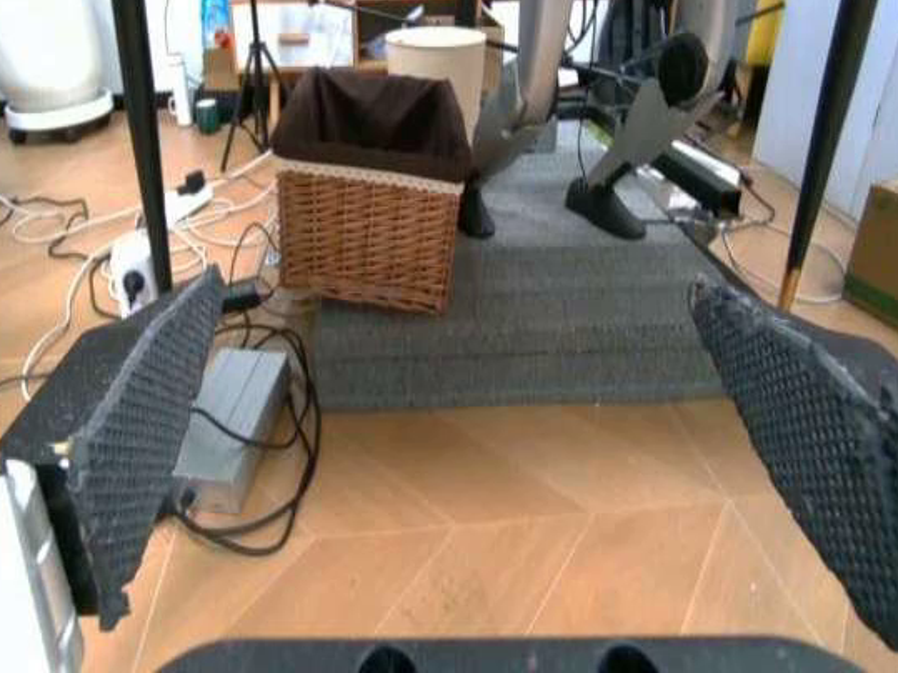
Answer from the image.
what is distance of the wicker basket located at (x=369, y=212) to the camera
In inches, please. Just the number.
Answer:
34.2
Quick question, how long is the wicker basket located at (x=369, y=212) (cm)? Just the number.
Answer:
29.2
